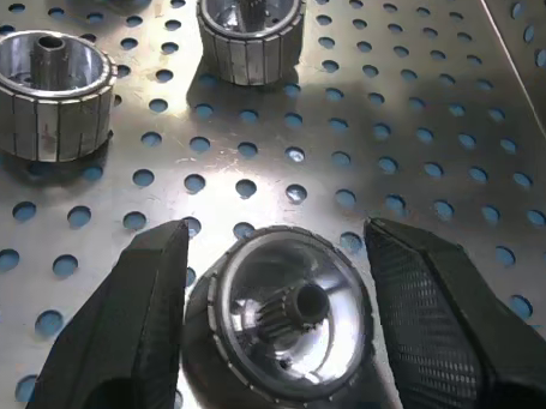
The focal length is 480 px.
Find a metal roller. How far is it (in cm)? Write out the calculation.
Position in the image: (47, 82)
Edges: (46, 31), (46, 161)
Size in the image = 161 − 31 = 130 px
Actual size ≈ 3.6 cm
Distance = focal length × actual size ÷ size in the image = 480 × 3.6 ÷ 130 = 13.3 cm
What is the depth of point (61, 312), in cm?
11.4
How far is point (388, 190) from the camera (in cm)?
14.5
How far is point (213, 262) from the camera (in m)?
0.125
